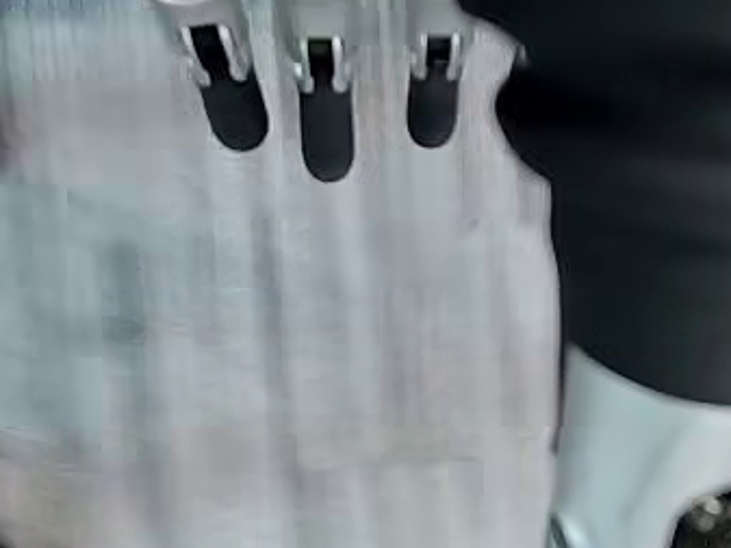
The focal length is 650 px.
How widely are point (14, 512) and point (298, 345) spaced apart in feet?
0.836

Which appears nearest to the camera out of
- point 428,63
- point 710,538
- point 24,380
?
point 710,538

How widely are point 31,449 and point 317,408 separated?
230 mm

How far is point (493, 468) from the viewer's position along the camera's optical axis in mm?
639

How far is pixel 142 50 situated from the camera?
1.815 ft

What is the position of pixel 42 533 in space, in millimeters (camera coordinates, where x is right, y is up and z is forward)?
(-256, -207, 537)

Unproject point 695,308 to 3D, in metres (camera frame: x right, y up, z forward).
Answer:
(0.039, -0.004, 0.075)

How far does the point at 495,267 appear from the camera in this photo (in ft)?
2.092

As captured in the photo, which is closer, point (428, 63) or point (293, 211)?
point (428, 63)

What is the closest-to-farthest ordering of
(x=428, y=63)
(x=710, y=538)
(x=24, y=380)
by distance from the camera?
1. (x=710, y=538)
2. (x=428, y=63)
3. (x=24, y=380)

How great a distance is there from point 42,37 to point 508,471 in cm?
56.5

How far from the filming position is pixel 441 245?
621 millimetres

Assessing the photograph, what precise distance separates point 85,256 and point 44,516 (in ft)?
0.689

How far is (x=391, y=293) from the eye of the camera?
60.7 cm

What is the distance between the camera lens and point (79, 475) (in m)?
0.545

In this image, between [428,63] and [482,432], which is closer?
[428,63]

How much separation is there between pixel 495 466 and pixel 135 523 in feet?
1.085

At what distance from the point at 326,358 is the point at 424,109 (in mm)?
436

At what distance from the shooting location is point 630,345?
8.7 centimetres

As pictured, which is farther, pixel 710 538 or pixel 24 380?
pixel 24 380

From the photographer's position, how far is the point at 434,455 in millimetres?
621

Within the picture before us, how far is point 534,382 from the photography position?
653 mm

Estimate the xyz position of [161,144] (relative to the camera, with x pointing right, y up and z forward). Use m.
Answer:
(-0.169, 0.109, 0.558)
